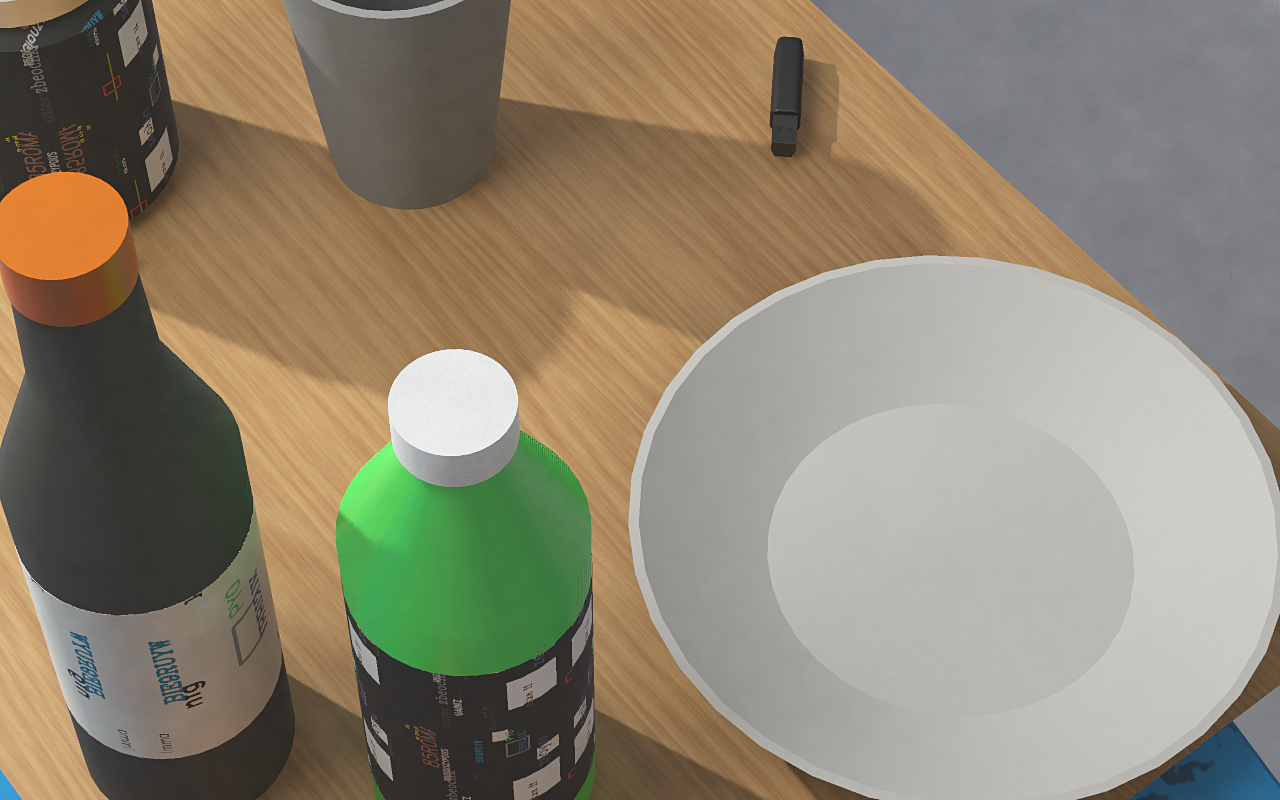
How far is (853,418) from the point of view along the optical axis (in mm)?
879

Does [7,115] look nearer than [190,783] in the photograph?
No

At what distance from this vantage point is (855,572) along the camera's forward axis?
0.848 metres

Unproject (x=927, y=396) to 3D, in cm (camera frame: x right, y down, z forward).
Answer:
(8.7, -0.1, 88.3)

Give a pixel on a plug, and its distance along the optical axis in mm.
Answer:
[786,95], 943 mm

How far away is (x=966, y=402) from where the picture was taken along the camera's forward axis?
0.882 meters

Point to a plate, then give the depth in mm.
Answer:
(957,532), 856 mm

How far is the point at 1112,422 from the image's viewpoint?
872 mm

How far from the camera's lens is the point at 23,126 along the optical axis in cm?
86.7

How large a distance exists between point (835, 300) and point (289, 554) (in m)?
0.182

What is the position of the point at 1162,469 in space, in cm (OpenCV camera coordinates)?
(15.5, 2.1, 86.1)

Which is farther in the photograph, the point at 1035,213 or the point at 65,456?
the point at 1035,213

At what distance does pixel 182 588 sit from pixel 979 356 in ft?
0.934

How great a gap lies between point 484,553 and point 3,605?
8.64 inches

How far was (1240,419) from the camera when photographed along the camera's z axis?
0.854m

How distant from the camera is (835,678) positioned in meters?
0.827

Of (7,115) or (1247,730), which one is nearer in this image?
(7,115)

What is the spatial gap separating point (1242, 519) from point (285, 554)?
11.01 inches

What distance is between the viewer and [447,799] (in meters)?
0.766
